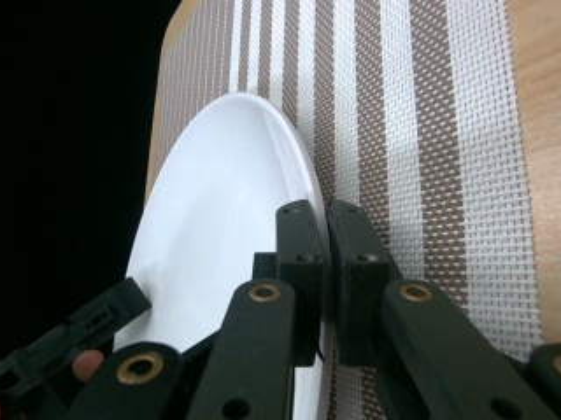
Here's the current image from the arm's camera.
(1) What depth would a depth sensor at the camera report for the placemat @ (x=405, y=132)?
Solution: Its depth is about 108 mm.
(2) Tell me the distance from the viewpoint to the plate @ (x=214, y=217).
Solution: About 197 mm from the camera.
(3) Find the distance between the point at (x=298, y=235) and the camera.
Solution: Approximately 83 mm.
